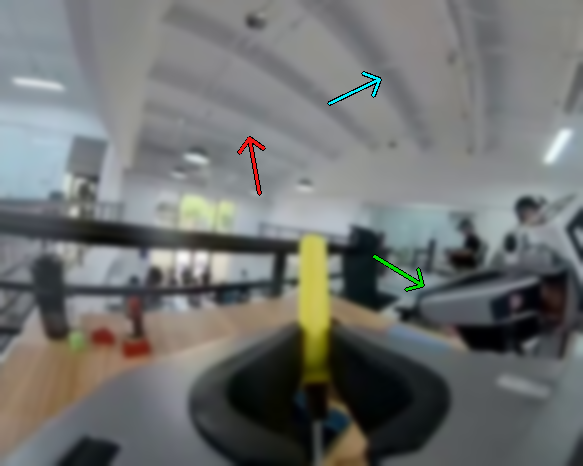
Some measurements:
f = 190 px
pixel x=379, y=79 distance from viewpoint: 7.8 ft.
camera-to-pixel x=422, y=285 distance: 4.4 ft.
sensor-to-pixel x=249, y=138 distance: 17.1 ft.
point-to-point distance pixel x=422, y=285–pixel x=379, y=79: 10.0 ft.
